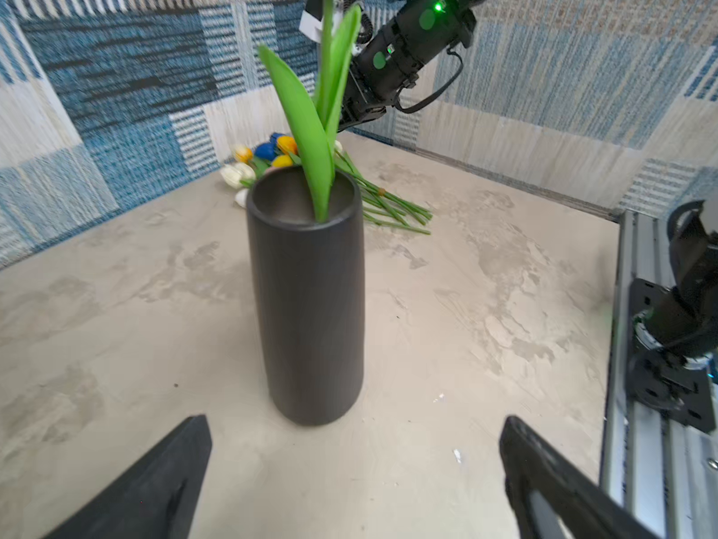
### How far into the scene is the dark vase at column 310, row 303, counting from the camera? No need to be exact. Say it as you would aloud.
one hundred eighty-seven millimetres

### I'd like to know which is nearer the camera: point column 483, row 445 or point column 76, row 30.
point column 483, row 445

### How far does point column 444, row 61 lie from the point of view of this shot? No need to be exact. Say it as you would aloud.
six hundred thirty millimetres

